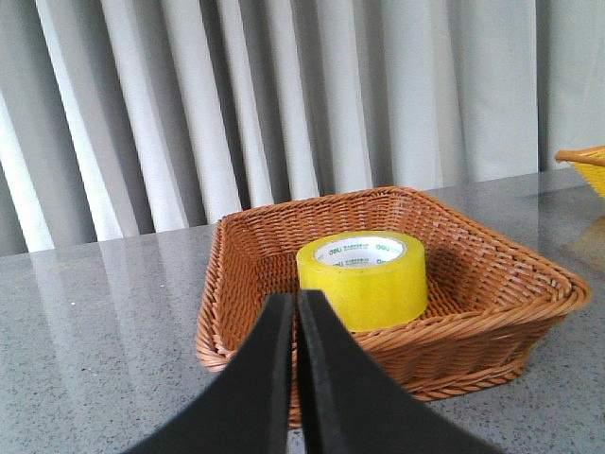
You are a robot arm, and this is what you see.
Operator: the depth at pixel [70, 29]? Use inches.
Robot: Around 26.0 in.
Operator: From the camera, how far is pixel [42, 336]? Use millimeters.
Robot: Around 455 mm.
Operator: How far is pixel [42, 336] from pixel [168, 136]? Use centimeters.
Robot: Around 36.2 cm.
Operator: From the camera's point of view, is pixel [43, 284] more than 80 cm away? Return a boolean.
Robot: False
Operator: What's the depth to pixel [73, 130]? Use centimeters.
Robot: Around 70.0 cm.
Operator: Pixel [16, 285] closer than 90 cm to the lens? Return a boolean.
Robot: True
